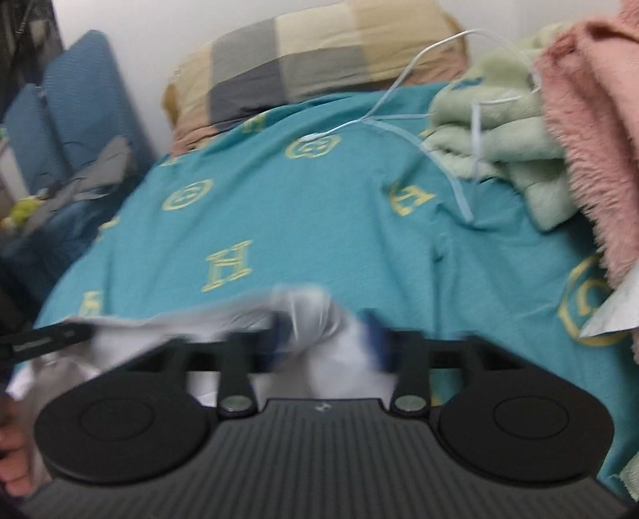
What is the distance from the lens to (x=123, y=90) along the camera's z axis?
73.8 cm

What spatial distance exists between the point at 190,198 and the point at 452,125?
35.9 centimetres

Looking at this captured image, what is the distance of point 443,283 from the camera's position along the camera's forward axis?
185 millimetres

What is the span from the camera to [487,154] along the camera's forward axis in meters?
0.277

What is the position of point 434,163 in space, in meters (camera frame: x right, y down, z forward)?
(0.125, -0.097, 0.314)

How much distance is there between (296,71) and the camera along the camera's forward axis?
51.0 cm

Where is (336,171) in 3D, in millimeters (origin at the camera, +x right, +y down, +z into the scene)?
(13, -84, 319)

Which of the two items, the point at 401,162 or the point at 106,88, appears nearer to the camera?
the point at 401,162

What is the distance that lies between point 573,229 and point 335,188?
23.2cm

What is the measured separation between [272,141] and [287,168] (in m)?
0.080

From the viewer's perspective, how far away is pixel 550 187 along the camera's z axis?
0.620 ft

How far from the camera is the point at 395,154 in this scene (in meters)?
0.323

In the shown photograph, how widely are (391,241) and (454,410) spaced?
16.5cm

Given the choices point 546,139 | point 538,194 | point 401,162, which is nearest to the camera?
point 546,139

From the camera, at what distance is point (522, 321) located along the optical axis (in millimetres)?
159

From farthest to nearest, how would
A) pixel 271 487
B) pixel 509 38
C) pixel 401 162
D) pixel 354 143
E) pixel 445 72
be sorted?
pixel 509 38
pixel 445 72
pixel 354 143
pixel 401 162
pixel 271 487

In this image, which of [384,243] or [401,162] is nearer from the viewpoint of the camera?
[384,243]

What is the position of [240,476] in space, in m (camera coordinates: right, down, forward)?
(-0.014, 0.037, 0.036)

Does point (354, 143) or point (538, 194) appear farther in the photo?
point (354, 143)

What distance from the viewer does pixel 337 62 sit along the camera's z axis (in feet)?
1.665

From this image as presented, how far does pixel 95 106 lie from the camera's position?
71.4 cm

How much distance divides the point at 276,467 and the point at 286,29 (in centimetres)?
71.0

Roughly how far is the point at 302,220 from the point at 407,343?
192mm
